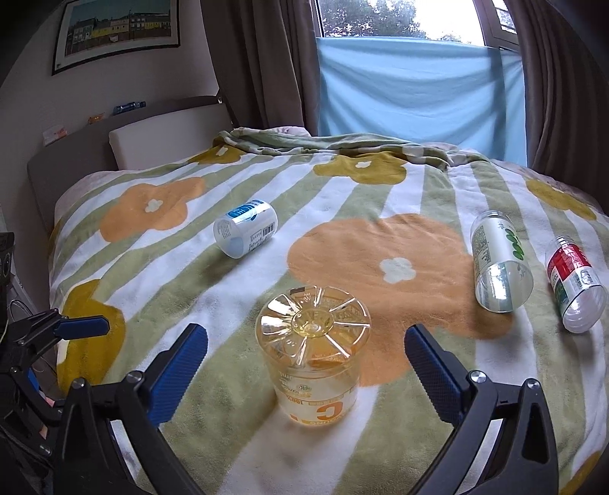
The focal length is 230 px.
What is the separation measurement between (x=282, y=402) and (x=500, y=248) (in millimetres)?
218

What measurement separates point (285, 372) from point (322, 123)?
1262 millimetres

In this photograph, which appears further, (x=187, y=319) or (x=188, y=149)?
(x=188, y=149)

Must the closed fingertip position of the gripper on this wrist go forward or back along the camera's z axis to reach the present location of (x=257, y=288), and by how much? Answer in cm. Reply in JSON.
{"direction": "forward", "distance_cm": 11.9}

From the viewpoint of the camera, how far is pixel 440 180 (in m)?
0.446

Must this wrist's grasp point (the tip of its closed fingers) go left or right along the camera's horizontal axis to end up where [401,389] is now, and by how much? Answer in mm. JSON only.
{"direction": "right", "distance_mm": 67}

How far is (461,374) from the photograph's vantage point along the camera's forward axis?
6.6 cm

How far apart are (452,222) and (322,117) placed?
1.039 m

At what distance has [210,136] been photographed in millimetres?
989

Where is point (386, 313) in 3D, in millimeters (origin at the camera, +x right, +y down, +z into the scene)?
(74, 49, 201)

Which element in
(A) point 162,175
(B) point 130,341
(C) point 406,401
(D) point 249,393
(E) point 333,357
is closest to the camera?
(E) point 333,357

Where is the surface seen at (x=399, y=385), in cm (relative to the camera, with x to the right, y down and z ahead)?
(6.8, 9.0, 14.2)

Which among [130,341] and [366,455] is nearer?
[366,455]

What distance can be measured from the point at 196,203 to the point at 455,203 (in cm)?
54.6

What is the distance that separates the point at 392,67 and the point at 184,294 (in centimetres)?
120.5

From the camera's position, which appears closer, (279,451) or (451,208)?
(279,451)

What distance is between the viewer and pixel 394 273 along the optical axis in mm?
249

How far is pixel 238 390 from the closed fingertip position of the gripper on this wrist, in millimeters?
86

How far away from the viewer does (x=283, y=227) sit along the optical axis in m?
0.363

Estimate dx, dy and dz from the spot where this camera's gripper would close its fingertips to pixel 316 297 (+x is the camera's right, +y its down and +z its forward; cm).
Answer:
(0.5, -1.6, 0.1)

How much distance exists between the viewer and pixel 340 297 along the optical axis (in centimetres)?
12.9

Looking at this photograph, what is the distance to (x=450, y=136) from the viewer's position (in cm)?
82.6

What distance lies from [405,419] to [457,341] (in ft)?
0.268

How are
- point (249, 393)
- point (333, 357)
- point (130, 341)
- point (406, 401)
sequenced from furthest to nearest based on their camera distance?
point (130, 341) > point (249, 393) > point (406, 401) > point (333, 357)

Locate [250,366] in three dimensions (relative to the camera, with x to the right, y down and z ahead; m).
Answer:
(-0.044, 0.087, 0.173)

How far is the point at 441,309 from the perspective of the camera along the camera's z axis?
187 mm

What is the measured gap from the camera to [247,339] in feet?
0.644
